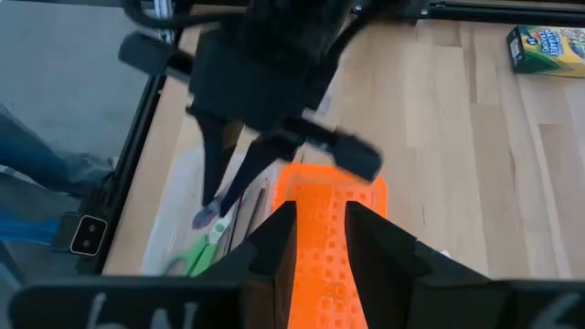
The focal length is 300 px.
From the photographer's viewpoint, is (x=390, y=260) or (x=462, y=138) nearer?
(x=390, y=260)

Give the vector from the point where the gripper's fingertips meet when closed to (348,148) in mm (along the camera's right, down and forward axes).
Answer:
(24, -28, 74)

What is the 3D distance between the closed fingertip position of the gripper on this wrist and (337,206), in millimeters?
284

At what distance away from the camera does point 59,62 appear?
1527mm

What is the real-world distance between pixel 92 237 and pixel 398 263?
39.7 cm

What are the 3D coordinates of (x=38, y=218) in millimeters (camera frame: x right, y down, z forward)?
(-740, 160, 862)

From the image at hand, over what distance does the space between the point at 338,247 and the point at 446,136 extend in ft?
0.741

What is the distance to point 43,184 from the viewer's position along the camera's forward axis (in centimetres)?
100.2

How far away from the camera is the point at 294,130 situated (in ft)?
0.624

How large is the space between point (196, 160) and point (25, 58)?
1.772 meters

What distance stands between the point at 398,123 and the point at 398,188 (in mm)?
101

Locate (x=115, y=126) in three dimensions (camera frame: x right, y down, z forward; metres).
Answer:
(-0.817, -0.175, 1.371)

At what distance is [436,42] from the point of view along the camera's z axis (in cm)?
49.2

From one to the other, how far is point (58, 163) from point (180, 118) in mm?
774

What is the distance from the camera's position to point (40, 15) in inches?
65.43

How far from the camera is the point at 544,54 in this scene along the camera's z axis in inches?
17.30

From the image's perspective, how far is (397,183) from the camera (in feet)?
1.322

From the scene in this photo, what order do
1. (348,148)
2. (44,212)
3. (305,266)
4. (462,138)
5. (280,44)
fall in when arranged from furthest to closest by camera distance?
(44,212)
(462,138)
(305,266)
(348,148)
(280,44)

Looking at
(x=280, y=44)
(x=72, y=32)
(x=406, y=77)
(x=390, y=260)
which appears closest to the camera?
(x=390, y=260)

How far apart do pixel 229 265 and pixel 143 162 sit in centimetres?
41.6

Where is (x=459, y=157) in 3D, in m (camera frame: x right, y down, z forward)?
(0.234, -0.009, 0.414)

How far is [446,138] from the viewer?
42.6cm

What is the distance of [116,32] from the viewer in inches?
62.83

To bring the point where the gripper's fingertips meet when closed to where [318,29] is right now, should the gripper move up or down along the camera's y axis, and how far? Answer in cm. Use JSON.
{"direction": "up", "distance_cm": 9.2}

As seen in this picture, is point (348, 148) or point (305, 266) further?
point (305, 266)

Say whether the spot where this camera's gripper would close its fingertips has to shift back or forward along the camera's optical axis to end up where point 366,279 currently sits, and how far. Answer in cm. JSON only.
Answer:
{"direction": "back", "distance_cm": 2.9}

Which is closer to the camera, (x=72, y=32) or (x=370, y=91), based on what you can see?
(x=370, y=91)
